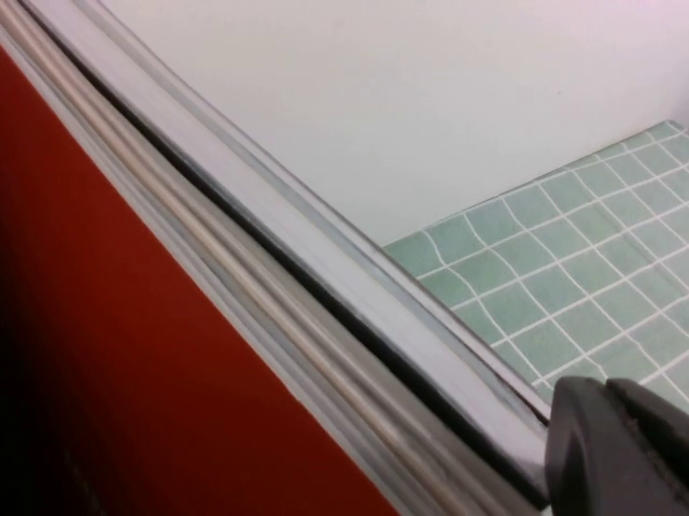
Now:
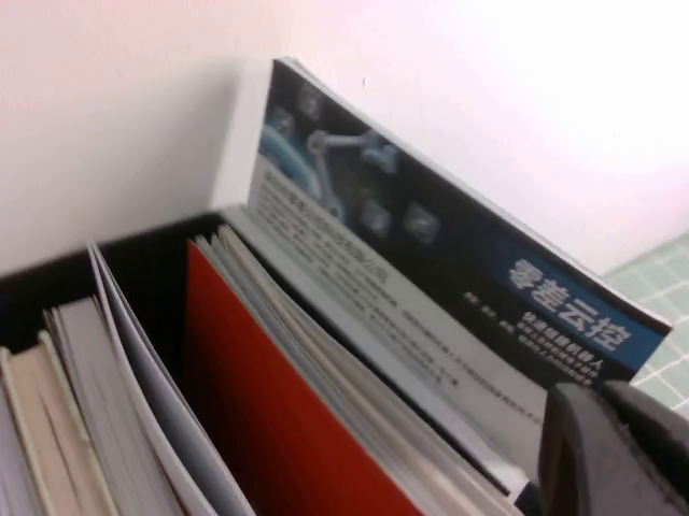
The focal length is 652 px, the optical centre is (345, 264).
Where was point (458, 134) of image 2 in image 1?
out of view
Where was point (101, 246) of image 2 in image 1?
out of view
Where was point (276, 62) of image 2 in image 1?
out of view
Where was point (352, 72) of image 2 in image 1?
out of view
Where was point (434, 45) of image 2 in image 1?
out of view
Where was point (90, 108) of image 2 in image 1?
out of view
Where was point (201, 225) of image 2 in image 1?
out of view
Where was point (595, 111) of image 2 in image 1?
out of view
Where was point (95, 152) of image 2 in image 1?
out of view
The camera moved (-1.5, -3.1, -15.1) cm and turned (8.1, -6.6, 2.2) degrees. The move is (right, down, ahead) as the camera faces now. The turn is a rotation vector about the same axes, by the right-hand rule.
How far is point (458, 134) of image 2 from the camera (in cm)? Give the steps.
In image 1: out of view, so can't triangulate
Estimated depth: about 51.3 cm
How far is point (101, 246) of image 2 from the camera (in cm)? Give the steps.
In image 1: out of view, so can't triangulate
Estimated depth: about 39.1 cm
